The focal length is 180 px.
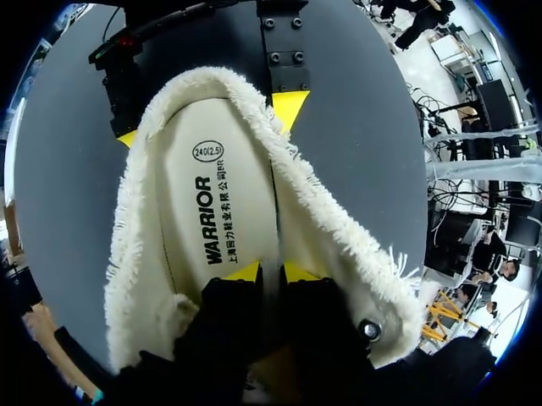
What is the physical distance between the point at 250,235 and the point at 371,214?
4.27 inches

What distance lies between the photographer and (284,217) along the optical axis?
8.9 centimetres

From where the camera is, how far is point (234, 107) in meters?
0.080

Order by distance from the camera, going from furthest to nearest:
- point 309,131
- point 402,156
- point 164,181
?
1. point 402,156
2. point 309,131
3. point 164,181

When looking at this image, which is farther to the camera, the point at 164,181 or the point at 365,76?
the point at 365,76

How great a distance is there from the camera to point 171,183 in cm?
8.0

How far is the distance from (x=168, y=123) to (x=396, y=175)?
0.188 m

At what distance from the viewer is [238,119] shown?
3.19 inches

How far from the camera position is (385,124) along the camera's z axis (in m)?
0.138

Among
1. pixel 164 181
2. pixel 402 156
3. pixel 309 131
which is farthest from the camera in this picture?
pixel 402 156

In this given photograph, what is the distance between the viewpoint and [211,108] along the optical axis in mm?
80

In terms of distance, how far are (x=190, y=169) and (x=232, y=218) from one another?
0.033 meters

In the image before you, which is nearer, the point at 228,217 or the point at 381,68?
the point at 228,217

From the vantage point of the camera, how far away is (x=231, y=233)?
89 mm

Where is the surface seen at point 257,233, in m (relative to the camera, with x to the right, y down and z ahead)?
(-0.008, 0.018, 0.092)

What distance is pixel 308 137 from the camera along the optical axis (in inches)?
4.85

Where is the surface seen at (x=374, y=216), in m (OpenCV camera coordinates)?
(0.090, 0.015, 0.140)

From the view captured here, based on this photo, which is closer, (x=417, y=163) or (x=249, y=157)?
(x=249, y=157)

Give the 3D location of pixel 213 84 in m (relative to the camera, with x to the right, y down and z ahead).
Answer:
(-0.029, -0.056, 0.071)

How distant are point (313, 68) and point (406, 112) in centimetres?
12.0

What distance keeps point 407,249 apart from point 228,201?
19.6 centimetres

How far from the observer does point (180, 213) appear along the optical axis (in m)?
0.082
